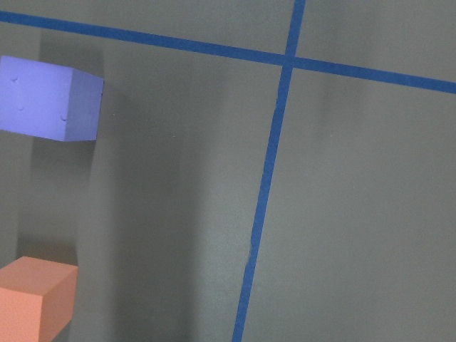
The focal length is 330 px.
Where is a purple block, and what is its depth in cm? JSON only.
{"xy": [51, 101], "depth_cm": 26.6}
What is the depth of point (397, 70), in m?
0.31
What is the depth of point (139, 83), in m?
0.32
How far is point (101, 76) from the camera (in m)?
0.32
